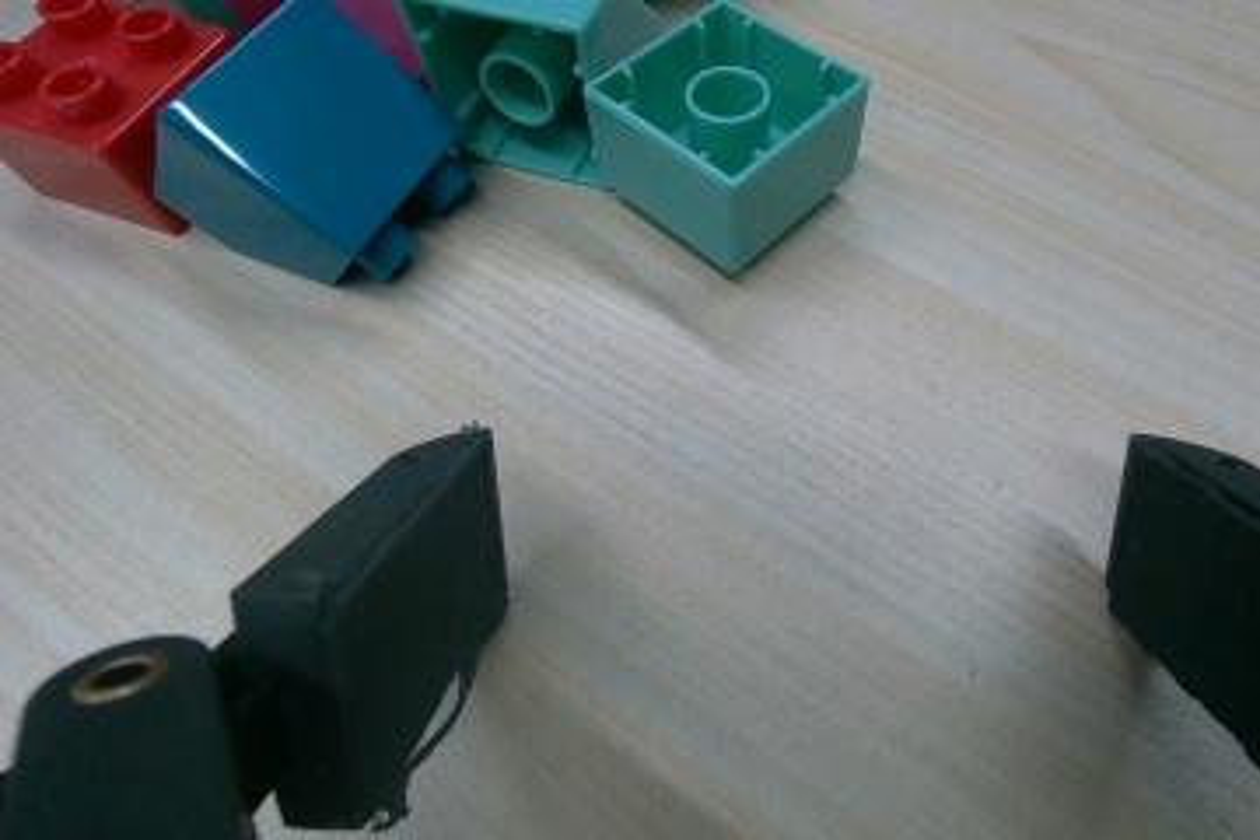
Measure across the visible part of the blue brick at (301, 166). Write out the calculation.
True span ~ 4.2 cm
Endpoints: (225, 243), (400, 68)
Apparent span = sqrt((400 - 225)**2 + (243 - 68)**2) = 247 px
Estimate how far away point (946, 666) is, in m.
0.10
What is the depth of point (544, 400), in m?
0.12
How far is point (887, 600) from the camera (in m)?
0.10
